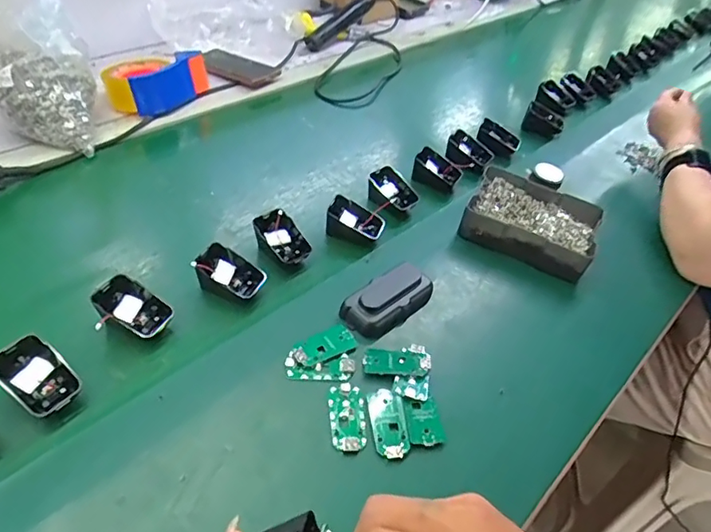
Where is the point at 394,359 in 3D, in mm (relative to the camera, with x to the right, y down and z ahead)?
(38, 91, 505)

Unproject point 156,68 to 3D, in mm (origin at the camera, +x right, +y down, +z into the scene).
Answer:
(-318, -315, 828)

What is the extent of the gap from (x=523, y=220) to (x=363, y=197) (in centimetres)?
21.6

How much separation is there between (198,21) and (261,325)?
0.74 meters

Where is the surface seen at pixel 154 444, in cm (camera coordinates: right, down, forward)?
(-16.3, 14.5, 42.0)

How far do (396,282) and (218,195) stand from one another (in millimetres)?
289

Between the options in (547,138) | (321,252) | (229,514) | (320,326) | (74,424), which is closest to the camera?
(229,514)

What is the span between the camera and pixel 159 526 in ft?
1.26

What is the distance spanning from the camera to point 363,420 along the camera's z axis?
460mm

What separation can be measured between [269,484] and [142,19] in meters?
0.93

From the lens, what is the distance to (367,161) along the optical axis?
0.78 m

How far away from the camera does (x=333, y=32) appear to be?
110.6 cm

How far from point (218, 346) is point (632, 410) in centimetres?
64.9

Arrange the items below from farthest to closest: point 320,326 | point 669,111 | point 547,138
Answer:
point 547,138 > point 669,111 > point 320,326

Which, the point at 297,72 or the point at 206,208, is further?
the point at 297,72

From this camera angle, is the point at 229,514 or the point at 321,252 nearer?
the point at 229,514

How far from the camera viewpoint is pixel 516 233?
0.63 metres

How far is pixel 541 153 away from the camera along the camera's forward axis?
954 millimetres

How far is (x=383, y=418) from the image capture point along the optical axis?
18.25 inches

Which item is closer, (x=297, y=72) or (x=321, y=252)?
(x=321, y=252)

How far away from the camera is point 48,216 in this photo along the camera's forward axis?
736 mm

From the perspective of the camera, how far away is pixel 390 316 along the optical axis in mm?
534

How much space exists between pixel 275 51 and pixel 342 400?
0.80m
